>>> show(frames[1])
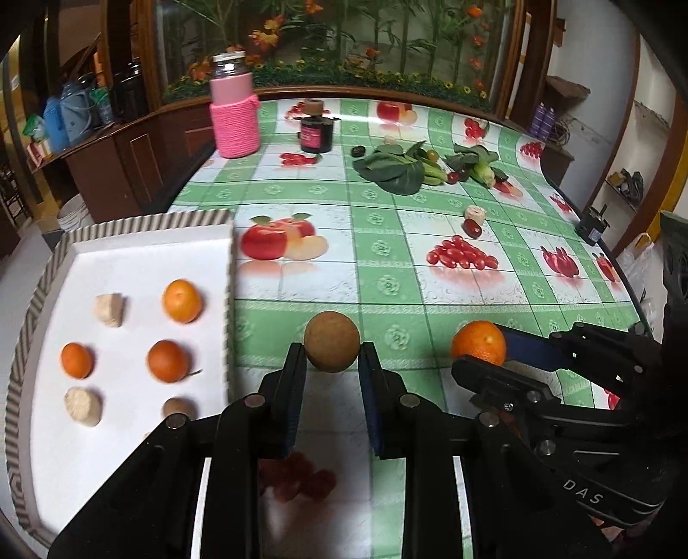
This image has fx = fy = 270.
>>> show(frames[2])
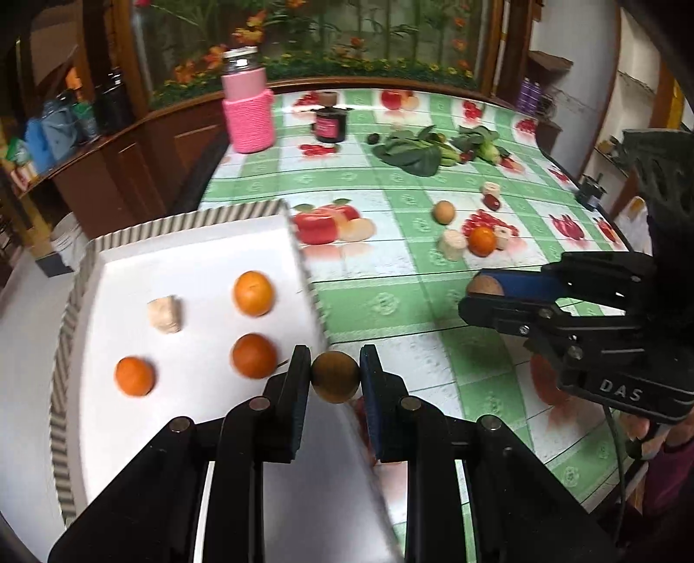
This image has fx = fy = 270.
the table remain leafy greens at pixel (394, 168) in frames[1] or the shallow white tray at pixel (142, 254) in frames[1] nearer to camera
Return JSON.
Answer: {"value": "shallow white tray"}
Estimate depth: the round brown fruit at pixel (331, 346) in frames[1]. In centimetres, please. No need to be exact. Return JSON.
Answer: {"value_cm": 11}
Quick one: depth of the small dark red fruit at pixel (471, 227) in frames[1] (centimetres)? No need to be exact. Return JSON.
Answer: {"value_cm": 28}
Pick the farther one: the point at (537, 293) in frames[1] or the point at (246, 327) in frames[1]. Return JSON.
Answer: {"value": "point at (537, 293) in frames[1]"}
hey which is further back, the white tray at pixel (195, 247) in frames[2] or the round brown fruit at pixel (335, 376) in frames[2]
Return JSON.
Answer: {"value": "white tray"}
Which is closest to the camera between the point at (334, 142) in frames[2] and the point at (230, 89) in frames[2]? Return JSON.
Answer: {"value": "point at (230, 89) in frames[2]"}
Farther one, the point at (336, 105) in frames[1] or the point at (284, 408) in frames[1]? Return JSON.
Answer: {"value": "point at (336, 105) in frames[1]"}
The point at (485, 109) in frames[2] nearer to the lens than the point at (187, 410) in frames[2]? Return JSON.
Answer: {"value": false}
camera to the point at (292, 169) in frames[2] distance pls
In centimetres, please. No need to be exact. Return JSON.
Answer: {"value_cm": 35}
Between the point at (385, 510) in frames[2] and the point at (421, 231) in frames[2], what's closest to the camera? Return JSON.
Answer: {"value": "point at (385, 510) in frames[2]"}
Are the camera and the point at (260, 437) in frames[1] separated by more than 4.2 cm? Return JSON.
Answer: {"value": true}
